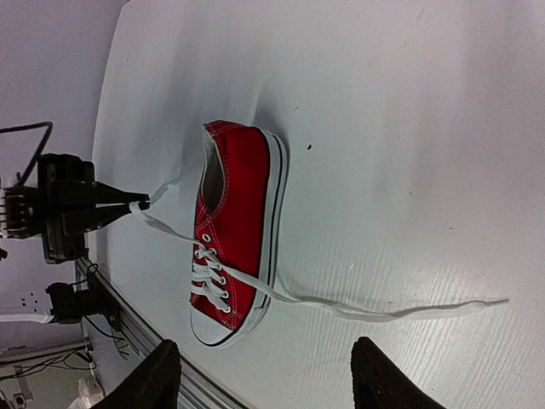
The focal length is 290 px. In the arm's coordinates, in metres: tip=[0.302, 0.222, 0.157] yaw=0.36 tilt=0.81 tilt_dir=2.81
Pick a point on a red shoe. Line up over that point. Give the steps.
Red shoe: pixel (239, 199)
Going straight down, the gripper lands at: (394, 271)
Offset right in the image: about -0.124 m
Offset up in the image: about 0.059 m
Image right, in the arm's axes = (cos(yaw), sin(yaw)) = (cos(0.36), sin(0.36)) = (0.936, 0.352)
Image up, in the arm's axes = (-sin(yaw), cos(yaw)) = (-0.352, 0.936)
Move = offset right * image right + offset up * image up = -0.124 * (0.936, 0.352) + 0.059 * (-0.352, 0.936) = (-0.137, 0.012) m
Target = tip + move = (0.302, 0.222) + (-0.137, 0.012) = (0.165, 0.234) m
Distance to move = sqrt((-0.137)^2 + 0.012^2) = 0.138 m
Lined up to begin with (within 0.02 m)? 0.138 >= 0.02, so no
